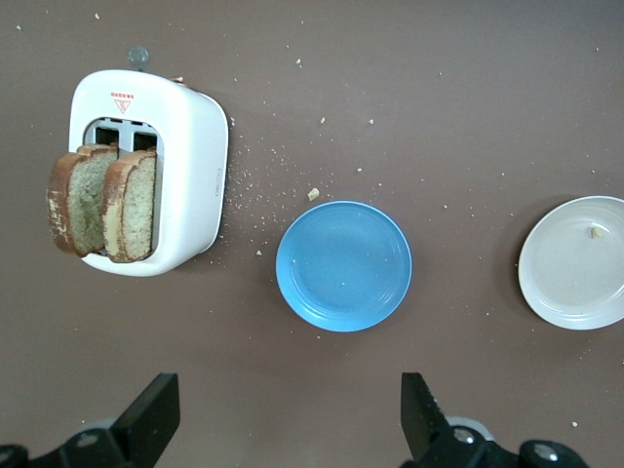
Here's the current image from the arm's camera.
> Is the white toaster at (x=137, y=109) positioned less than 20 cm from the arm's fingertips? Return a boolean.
false
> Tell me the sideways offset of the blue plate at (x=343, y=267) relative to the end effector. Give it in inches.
2.1 in to the right, approximately.
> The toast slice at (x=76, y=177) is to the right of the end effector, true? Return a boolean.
false
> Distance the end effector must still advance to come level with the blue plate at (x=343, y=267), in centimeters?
About 40.6 cm along the axis.
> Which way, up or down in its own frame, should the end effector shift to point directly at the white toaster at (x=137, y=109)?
Go up.
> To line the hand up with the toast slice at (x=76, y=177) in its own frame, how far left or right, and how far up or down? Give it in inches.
Move the gripper 8.2 in to the left and 4.0 in up.
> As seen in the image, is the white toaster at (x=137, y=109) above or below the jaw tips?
The white toaster at (x=137, y=109) appears above the jaw tips in the image.
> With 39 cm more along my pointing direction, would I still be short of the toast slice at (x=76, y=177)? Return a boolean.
false
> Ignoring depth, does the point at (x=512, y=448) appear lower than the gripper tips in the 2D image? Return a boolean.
True.
